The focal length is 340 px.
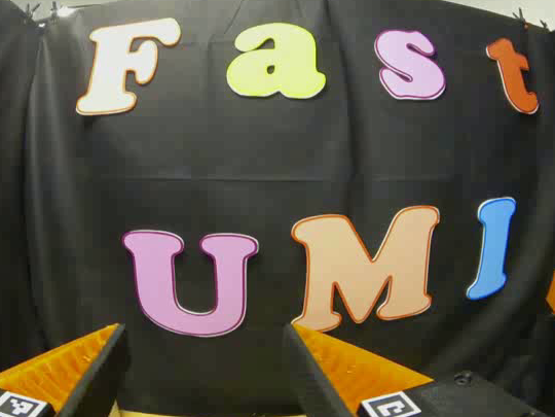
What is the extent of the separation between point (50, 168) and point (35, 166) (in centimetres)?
4.5

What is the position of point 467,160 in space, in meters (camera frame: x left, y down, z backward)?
(-0.470, -0.116, -0.702)

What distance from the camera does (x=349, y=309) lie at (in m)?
0.68

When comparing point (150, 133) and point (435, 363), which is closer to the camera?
point (150, 133)

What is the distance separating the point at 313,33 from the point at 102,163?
617mm

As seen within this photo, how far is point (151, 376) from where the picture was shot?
2.190 ft

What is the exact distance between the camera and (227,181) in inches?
25.46

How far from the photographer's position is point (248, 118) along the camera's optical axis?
66.0cm

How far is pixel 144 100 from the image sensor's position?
654 mm

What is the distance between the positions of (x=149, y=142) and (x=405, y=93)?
599 millimetres

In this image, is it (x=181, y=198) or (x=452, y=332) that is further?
(x=452, y=332)

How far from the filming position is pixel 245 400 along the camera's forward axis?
0.72 m

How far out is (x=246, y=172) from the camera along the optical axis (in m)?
0.65

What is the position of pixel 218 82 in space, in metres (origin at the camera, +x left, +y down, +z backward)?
(0.122, -0.314, -0.667)

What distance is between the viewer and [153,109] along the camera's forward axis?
653 mm

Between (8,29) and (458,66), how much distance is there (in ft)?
4.03

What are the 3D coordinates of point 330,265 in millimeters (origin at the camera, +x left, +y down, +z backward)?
(-111, 131, -660)

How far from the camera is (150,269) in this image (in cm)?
63.2

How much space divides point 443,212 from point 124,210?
70.5cm

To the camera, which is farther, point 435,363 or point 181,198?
point 435,363

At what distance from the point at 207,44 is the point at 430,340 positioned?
3.300ft
